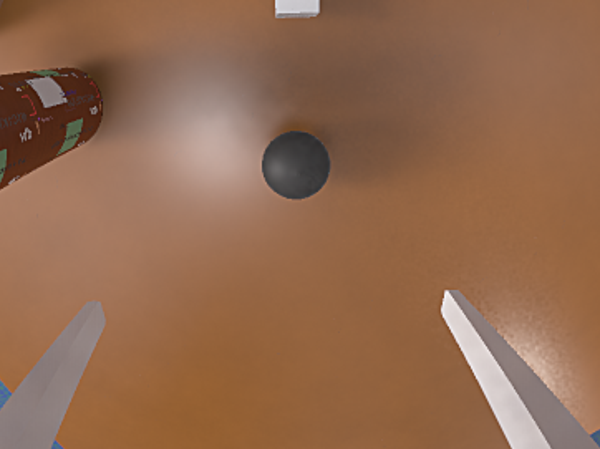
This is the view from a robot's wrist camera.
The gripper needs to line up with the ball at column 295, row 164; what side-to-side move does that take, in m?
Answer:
right 0.014 meters
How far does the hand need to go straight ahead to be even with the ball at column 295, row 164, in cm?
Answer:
10.7 centimeters
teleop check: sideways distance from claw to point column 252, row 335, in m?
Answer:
left 0.014 meters
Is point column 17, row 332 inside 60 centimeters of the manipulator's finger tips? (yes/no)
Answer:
yes
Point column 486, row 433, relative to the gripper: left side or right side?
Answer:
right
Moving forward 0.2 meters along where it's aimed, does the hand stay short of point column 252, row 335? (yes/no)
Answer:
no
